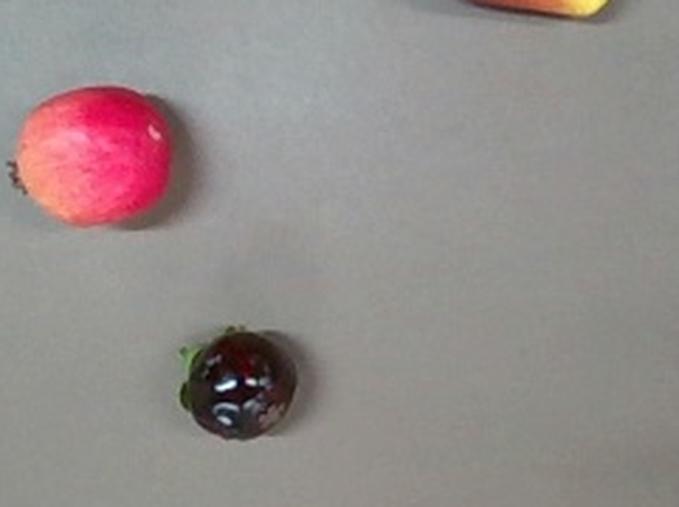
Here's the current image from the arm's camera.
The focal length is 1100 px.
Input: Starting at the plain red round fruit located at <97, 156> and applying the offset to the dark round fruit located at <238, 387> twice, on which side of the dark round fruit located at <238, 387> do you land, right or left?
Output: right
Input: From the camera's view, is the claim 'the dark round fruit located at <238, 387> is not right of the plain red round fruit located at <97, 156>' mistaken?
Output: yes
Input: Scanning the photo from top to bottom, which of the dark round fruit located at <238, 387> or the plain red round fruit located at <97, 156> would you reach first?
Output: the plain red round fruit
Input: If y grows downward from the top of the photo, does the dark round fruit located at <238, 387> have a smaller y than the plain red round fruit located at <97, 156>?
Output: no
